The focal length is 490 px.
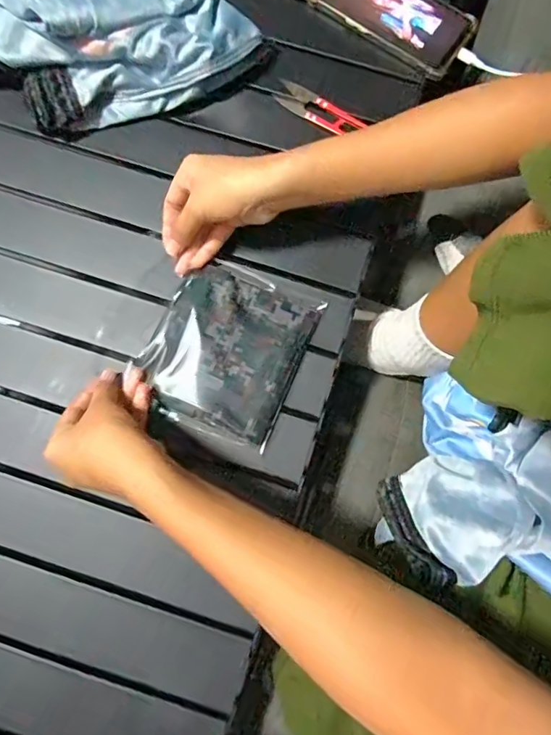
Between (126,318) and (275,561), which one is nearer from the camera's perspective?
(275,561)

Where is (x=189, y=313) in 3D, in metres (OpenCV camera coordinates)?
(-0.073, -0.048, 0.424)

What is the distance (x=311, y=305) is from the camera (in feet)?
1.413

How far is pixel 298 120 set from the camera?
1.507 ft

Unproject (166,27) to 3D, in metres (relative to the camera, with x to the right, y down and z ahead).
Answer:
(-0.100, -0.314, 0.427)

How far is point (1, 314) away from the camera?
44.8 cm

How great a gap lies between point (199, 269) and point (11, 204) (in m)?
0.192

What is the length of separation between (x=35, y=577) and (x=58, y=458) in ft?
0.428

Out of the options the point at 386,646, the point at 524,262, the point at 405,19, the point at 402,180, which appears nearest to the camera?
the point at 524,262

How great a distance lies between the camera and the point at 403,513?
40.4cm

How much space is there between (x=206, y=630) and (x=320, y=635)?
18.0cm

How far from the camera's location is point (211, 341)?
0.425 metres

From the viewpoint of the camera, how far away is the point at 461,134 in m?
0.314

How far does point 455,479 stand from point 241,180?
29.3cm

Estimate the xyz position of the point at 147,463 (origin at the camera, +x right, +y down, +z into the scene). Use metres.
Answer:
(-0.080, 0.058, 0.322)

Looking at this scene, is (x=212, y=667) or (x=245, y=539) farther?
(x=212, y=667)

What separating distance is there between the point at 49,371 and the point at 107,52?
0.976 feet

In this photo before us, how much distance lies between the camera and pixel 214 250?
0.427m

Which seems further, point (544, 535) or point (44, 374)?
point (44, 374)

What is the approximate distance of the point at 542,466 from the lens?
1.248 ft

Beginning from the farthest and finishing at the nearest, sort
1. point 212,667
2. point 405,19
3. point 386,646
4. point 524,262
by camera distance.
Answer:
point 405,19 → point 212,667 → point 386,646 → point 524,262

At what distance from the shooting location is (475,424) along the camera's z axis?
0.439 metres

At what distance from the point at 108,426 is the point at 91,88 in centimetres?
31.8
